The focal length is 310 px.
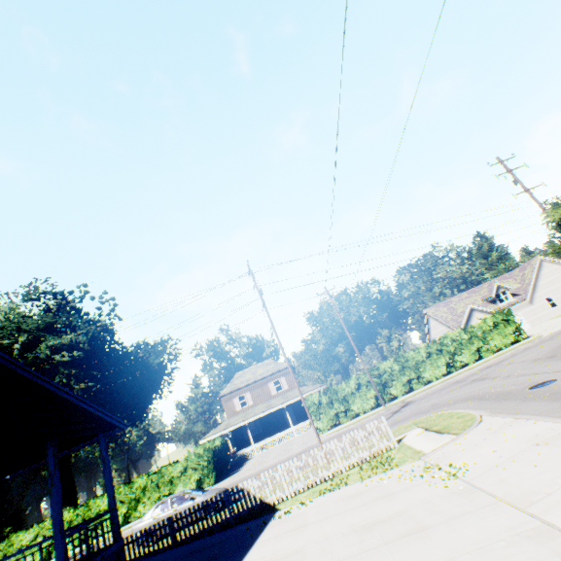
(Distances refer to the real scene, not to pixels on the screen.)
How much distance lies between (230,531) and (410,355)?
80.8 feet

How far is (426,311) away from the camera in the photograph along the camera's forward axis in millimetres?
45873

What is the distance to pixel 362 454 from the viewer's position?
13.5 m

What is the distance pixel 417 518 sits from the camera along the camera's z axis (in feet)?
22.3

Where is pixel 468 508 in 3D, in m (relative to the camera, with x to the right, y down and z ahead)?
(3.85, 4.68, 6.48)

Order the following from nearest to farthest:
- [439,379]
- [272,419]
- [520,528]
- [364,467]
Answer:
1. [520,528]
2. [364,467]
3. [439,379]
4. [272,419]

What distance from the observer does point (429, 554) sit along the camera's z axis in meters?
5.44

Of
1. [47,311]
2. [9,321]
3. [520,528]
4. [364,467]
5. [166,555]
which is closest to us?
[520,528]

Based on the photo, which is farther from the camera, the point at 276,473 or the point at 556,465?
the point at 276,473

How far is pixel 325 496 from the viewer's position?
10.4m

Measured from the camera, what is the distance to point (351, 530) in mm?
7331

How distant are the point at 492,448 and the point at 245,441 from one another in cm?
3614

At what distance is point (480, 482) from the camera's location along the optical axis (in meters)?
7.42

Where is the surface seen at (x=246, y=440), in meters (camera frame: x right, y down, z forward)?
(-4.28, 20.24, 39.78)

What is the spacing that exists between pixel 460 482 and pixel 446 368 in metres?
25.8

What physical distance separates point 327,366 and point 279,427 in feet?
139

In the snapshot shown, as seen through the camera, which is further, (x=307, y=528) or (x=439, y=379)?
(x=439, y=379)

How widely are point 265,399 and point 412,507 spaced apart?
35.8m

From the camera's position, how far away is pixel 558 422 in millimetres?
8653

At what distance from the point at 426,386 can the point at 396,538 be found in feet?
81.2

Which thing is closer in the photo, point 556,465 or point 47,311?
point 556,465

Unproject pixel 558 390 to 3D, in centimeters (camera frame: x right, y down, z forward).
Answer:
(1009, 399, 1134)

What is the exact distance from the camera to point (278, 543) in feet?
26.2
